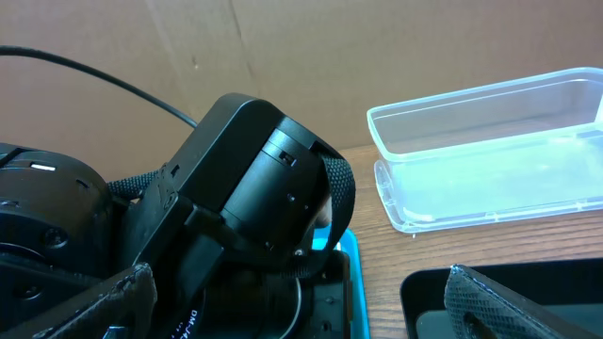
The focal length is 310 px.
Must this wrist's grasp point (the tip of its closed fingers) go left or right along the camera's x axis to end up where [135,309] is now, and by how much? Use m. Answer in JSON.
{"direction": "left", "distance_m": 0.045}

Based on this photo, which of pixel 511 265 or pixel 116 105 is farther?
pixel 116 105

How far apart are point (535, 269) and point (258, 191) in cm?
24.3

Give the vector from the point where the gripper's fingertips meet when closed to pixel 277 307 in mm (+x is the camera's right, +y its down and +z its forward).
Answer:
(-12, 42, 74)

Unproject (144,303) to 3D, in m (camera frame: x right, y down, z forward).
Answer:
(-0.046, 0.040, 0.089)

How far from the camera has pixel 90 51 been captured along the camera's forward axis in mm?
584

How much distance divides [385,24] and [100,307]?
21.98 inches

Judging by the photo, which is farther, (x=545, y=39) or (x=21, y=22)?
(x=21, y=22)

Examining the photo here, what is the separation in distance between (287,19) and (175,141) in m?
0.35

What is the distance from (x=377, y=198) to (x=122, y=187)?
359 mm

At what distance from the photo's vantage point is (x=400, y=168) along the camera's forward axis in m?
0.33

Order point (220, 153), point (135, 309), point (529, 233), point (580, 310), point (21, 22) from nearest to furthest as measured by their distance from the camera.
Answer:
point (135, 309) < point (220, 153) < point (580, 310) < point (529, 233) < point (21, 22)

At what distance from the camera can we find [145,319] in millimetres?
90

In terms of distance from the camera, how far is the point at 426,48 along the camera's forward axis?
20.72 inches

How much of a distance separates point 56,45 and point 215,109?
25.67 inches

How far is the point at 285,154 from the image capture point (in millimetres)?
129

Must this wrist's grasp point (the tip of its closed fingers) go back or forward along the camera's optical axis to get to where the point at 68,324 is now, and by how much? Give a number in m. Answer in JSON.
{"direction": "back", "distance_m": 0.034}

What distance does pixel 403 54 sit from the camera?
1.753 ft

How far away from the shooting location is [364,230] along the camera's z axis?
0.39 meters

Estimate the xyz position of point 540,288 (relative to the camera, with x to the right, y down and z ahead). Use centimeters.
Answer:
(19.6, 9.8, 24.5)

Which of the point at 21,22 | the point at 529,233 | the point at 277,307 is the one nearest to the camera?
the point at 277,307

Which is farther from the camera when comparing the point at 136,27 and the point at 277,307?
the point at 136,27

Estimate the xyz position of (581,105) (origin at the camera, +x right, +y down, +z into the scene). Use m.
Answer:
(0.407, -0.090, 0.436)

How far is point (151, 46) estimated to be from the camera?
569mm

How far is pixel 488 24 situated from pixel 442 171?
1.112 feet

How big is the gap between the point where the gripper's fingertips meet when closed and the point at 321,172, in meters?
0.05

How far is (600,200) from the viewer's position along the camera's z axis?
0.33 m
